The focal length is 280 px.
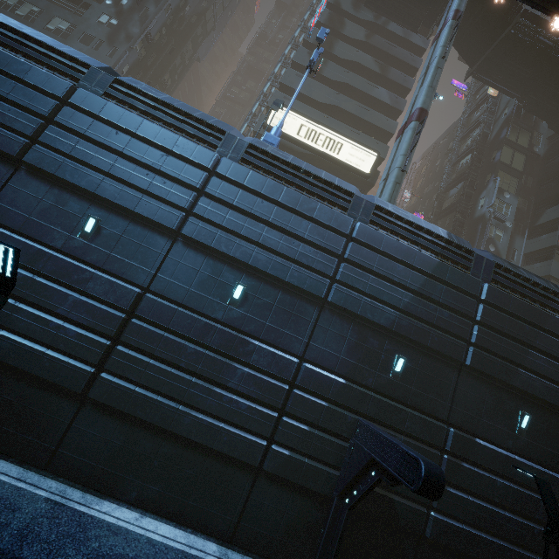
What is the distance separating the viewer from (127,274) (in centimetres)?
976

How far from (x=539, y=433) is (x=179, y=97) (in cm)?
8286

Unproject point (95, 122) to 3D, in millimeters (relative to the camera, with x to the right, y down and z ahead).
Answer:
(-6886, -5872, 10469)

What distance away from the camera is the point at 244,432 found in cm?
919

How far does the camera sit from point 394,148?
17.7 metres

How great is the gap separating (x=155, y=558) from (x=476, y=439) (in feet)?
35.9

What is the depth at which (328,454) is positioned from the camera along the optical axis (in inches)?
369

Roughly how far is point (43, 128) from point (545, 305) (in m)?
21.8

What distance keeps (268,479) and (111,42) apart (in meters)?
38.3

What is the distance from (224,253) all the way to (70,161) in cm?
644

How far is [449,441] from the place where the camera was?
1013cm

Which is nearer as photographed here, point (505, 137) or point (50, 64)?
point (50, 64)

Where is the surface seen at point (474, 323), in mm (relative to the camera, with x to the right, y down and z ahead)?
(7994, 1806, 11445)

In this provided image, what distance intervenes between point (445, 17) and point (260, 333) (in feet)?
87.2

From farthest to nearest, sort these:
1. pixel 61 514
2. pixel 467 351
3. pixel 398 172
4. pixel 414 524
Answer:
pixel 398 172, pixel 467 351, pixel 414 524, pixel 61 514

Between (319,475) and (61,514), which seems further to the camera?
(319,475)

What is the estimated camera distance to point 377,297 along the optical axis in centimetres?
1080

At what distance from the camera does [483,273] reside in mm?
12250

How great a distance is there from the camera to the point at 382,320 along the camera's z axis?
10633 millimetres

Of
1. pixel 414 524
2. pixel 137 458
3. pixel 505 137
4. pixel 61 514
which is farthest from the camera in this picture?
pixel 505 137

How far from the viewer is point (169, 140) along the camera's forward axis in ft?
35.4

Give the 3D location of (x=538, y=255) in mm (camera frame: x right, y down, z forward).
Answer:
(24539, -2276, 26484)

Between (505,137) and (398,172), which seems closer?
(398,172)
